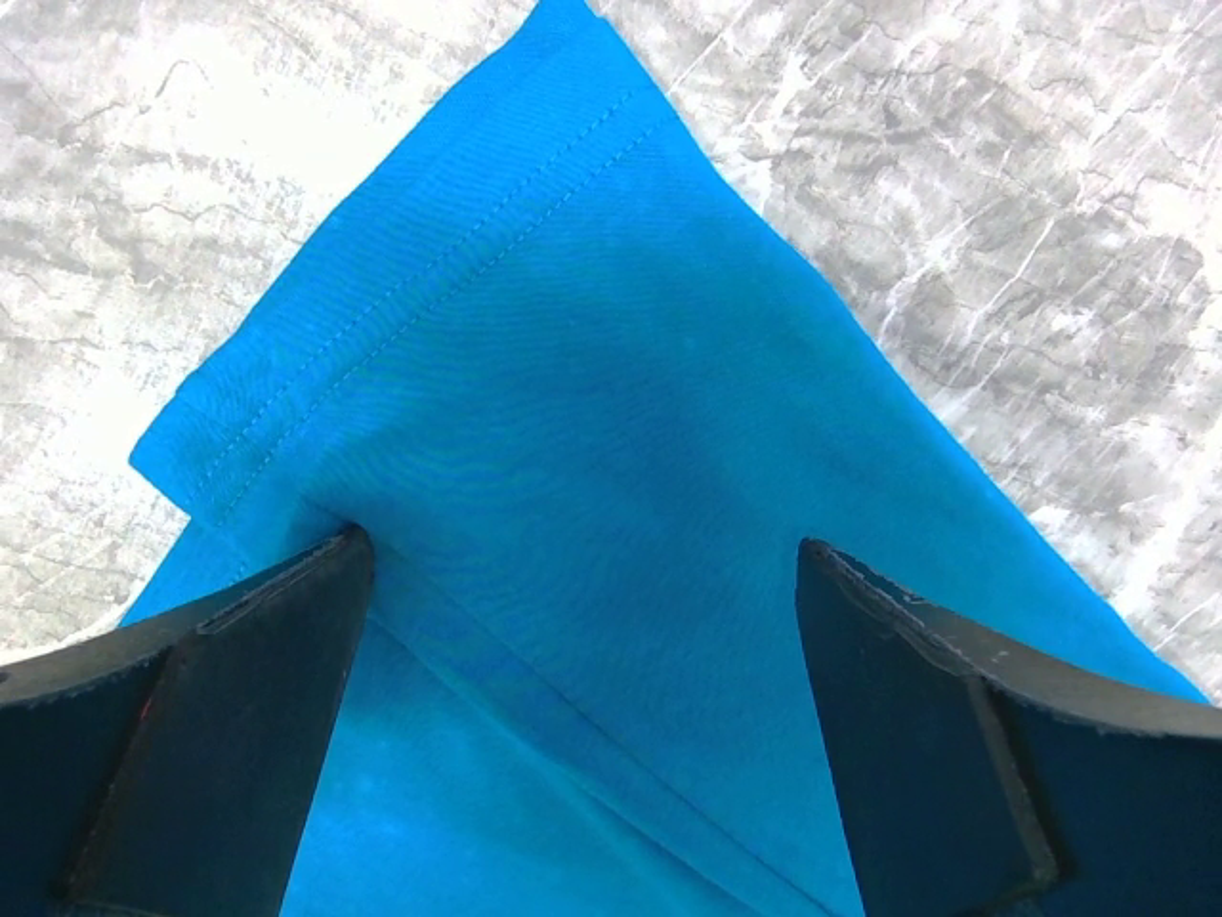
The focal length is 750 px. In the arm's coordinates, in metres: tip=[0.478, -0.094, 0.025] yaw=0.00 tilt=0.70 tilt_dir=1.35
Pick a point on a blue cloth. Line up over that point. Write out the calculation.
Blue cloth: at (545, 362)
Going straight down, the gripper lands at: (574, 540)
Error right in the image ≈ -0.006 m
Error up in the image ≈ 0.037 m
Image right, in the arm's axes = (cos(yaw), sin(yaw)) = (cos(0.00), sin(0.00)) = (1.000, 0.000)
Image up, in the arm's axes = (-sin(yaw), cos(yaw)) = (0.000, 1.000)
Move = error right * image right + error up * image up = -0.006 * (1.000, 0.000) + 0.037 * (0.000, 1.000) = (-0.006, 0.037) m
Target = tip + move = (0.478, -0.094) + (-0.006, 0.037) = (0.472, -0.057) m
Distance to move = sqrt((-0.006)^2 + 0.037^2) = 0.037 m
Already lined up (within 0.02 m)? 0.037 >= 0.02, so no
